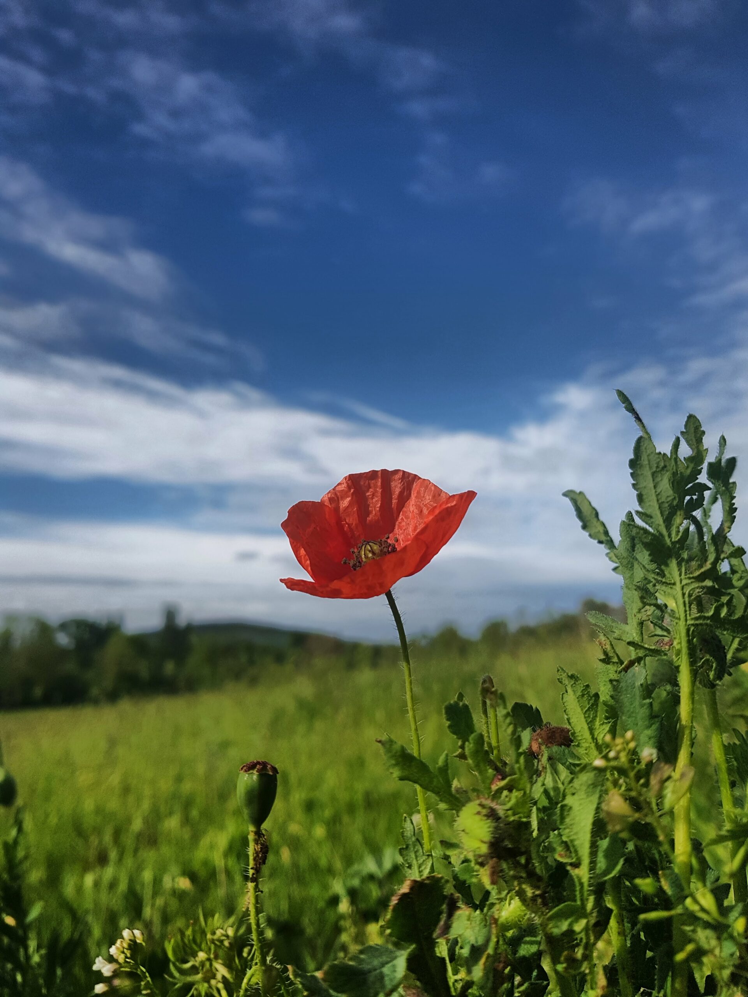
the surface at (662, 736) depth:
27.4 cm
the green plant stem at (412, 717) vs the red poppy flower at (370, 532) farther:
The red poppy flower
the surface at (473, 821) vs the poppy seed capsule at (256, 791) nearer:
The surface at (473, 821)
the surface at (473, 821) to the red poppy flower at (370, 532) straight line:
15.8 cm
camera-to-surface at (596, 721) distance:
27.9 cm
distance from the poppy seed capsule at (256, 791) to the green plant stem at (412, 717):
5.2 cm
